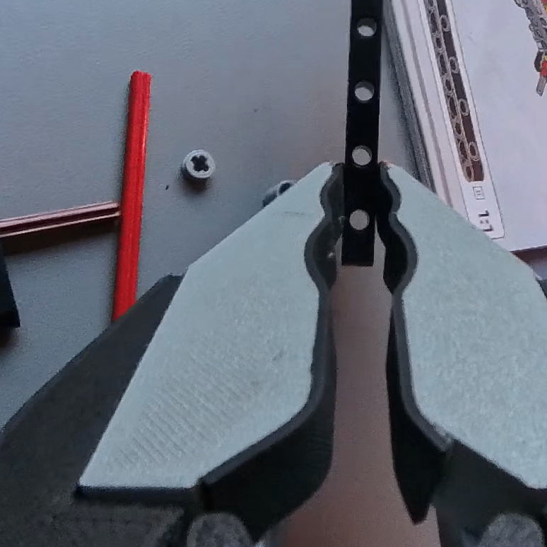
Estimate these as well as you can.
Q: Which is closest to the camera between point [150, 122] and point [413, 66]?
A: point [150, 122]
Q: Which is nearer to the camera, would you say: point [68, 46] or point [301, 83]?
A: point [68, 46]
Q: Which is further off, point [83, 494] or point [332, 134]?
A: point [332, 134]
Q: Measure the straight-line distance from point [150, 122] to point [83, 494].
A: 9.8 cm
Q: What is the true 3D distance from point [413, 66] to point [68, 46]?
A: 10.6 cm
